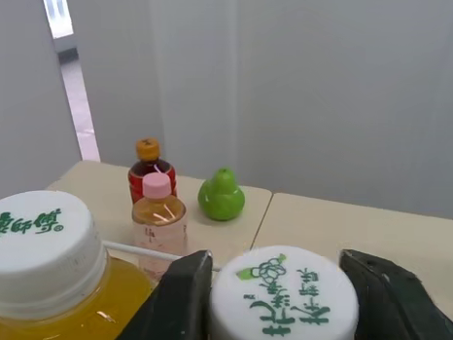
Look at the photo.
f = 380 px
What's the green pear's width in centimetres?
Approx. 6.9 cm.

closer one? the green pear / the yellow drink bottle
The yellow drink bottle.

